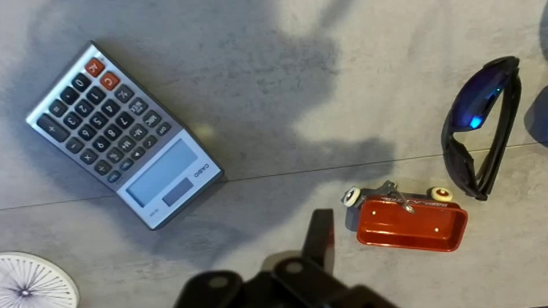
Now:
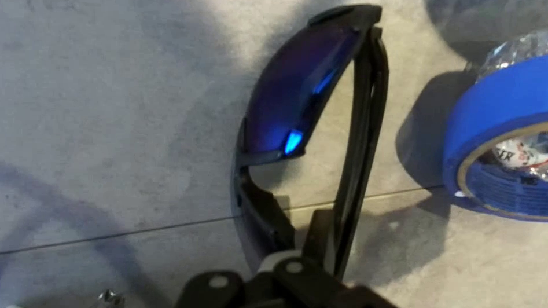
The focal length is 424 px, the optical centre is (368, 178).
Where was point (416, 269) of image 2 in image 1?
[533, 187]
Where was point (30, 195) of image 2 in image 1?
[366, 143]
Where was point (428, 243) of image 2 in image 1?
[541, 173]
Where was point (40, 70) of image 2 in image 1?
[377, 94]
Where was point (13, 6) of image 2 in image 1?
[372, 71]
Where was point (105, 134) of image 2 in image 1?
[395, 118]
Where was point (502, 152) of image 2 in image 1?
out of view
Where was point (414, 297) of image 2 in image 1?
[531, 203]
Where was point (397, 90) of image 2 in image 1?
[525, 93]
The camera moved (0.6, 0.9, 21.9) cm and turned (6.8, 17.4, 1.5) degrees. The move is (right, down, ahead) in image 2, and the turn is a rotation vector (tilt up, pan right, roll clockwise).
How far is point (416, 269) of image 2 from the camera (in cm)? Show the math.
Match in image 1: (533, 187)
Lens distortion: small
Without the rotation = (533, 187) rotated by (-6.8, -17.4, -1.5) degrees = (398, 233)
Shift in y = 233 - 269 = -36 px
Pixels from centre = 233 - 178 = 55 px
Depth = (focal length * move down - pixels from centre * move ahead) / shift = (424 * 0.9 - 55 * 21.9) / (-36) = (381.6 - 1204.5) / (-36) = -822.9 / (-36) = 22.9 cm
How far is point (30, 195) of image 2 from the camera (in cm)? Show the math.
Match in image 1: (366, 143)
Lens distortion: small
Without the rotation = (366, 143) rotated by (-6.8, -17.4, -1.5) degrees = (233, 195)
Shift in x = 233 - 30 = 203 px
Pixels from centre = 233 - 368 = -135 px
Depth = (focal length * move right - pixels from centre * move ahead) / shift = (424 * 0.6 - (-135) * 21.9) / 203 = (254.4 - (-2956.5)) / 203 = 3210.9 / 203 = 15.8 cm
